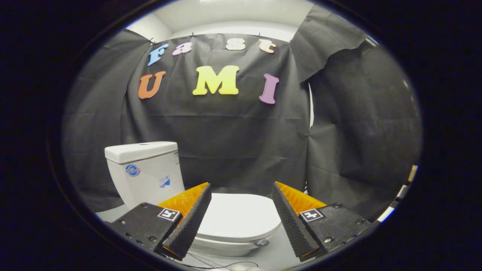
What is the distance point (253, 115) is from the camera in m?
1.025

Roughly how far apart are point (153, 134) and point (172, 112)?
31.8 centimetres

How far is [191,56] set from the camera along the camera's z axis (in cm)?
87.5

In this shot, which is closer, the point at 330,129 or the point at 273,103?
the point at 330,129

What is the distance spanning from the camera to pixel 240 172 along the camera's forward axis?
1088 mm

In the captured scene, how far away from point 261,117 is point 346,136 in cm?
70.8

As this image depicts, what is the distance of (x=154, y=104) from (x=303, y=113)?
1363 mm

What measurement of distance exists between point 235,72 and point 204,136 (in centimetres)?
71.1

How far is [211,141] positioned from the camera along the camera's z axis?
3.343 feet

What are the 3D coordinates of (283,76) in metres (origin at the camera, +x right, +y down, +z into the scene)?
(0.375, -0.669, 0.986)

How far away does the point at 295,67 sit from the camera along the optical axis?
928 millimetres

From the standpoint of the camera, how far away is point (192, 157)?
3.345ft

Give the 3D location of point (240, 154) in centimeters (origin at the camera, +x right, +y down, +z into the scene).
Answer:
(-3.5, 16.8, 106.2)

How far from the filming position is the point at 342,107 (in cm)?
51.6

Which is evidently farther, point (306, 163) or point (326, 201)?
point (306, 163)

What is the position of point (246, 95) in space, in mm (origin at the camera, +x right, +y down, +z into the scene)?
(17, -414, 984)

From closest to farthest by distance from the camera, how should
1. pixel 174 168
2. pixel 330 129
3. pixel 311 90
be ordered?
pixel 174 168
pixel 330 129
pixel 311 90

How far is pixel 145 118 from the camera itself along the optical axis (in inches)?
34.29

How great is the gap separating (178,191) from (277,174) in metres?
0.859

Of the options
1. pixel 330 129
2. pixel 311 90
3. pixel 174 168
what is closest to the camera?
pixel 174 168

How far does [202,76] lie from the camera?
0.919m

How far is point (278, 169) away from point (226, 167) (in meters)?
0.476

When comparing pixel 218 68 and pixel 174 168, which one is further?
pixel 218 68
